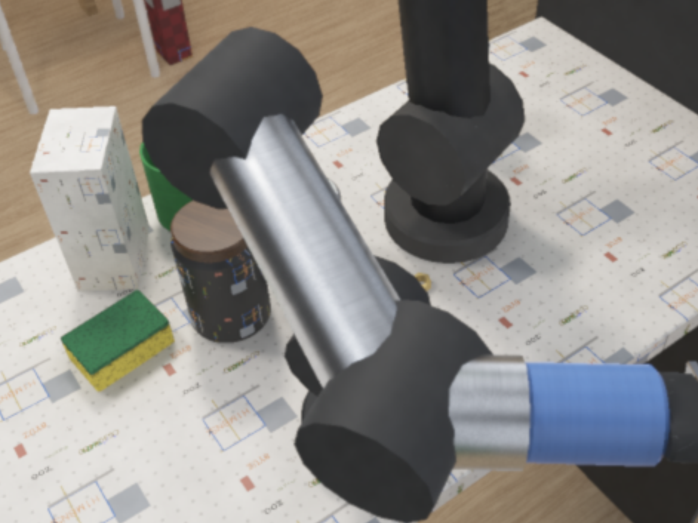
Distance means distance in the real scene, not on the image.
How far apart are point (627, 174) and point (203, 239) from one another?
0.53 metres

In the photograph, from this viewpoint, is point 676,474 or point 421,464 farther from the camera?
point 676,474

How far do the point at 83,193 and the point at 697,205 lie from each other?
2.193 feet

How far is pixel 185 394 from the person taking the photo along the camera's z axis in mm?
852

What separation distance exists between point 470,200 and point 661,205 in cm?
24.2

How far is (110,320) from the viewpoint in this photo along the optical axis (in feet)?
2.86

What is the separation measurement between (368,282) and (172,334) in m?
0.42

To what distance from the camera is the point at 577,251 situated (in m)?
0.96

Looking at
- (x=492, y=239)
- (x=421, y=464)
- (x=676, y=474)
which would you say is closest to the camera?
(x=421, y=464)

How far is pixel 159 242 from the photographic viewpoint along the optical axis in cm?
99.1

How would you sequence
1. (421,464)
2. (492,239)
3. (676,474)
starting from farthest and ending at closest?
1. (676,474)
2. (492,239)
3. (421,464)

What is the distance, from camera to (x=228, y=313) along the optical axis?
0.85 m

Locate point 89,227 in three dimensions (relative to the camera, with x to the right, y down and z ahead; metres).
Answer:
(-0.255, -0.034, 0.874)

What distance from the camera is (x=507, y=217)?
0.95 m

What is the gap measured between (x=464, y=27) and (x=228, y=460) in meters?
0.44

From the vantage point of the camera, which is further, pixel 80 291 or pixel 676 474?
pixel 676 474

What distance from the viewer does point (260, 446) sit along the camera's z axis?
811 millimetres

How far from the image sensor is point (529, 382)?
0.49 m

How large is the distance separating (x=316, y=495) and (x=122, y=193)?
35.8 centimetres

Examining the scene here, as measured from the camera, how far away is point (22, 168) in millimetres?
2483

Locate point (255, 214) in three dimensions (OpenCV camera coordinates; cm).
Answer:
(-5.7, -2.9, 54.0)

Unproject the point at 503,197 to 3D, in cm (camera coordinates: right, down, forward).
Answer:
(17.0, -7.0, 96.9)
